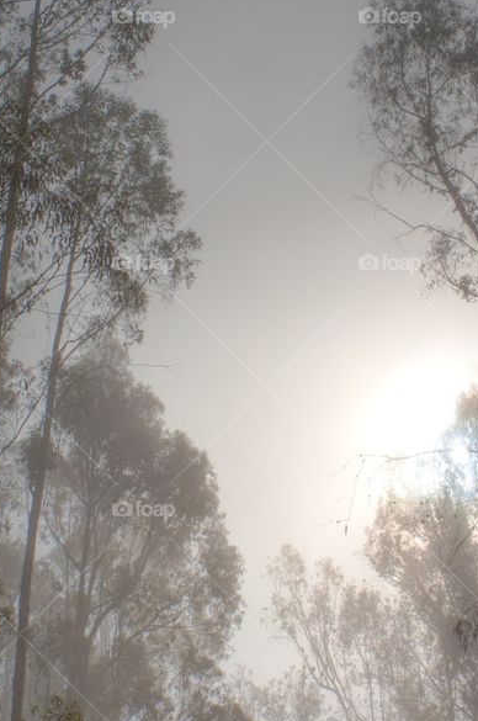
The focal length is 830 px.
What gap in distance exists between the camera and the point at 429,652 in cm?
2084

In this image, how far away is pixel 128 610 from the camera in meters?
21.9

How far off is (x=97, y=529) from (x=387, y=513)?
784 centimetres

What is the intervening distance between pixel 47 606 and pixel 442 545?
12.3 meters

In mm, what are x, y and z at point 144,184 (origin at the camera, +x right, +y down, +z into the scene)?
(-1645, -3088, 15286)

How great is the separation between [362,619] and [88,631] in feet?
25.5

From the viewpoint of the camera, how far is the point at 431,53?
1232cm

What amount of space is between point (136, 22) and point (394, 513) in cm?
1190

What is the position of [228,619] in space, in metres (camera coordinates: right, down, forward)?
(-0.27, 6.96, 21.65)

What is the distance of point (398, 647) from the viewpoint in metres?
21.7

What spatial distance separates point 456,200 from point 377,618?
47.4ft

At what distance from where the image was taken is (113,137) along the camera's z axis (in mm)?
15617

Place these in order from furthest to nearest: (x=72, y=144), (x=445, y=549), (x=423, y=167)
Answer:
(x=445, y=549) > (x=72, y=144) > (x=423, y=167)

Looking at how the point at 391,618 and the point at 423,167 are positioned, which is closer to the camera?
the point at 423,167

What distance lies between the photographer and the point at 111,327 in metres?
15.4

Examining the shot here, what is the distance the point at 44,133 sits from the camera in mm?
12736

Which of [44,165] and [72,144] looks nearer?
[44,165]

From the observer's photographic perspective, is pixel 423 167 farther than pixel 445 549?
No

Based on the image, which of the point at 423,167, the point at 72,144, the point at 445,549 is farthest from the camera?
the point at 445,549

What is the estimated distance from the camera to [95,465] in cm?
2092

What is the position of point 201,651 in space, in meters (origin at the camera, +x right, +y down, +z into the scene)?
(-0.99, 7.81, 21.61)

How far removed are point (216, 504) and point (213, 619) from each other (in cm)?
310

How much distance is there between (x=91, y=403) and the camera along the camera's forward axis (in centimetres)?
2077
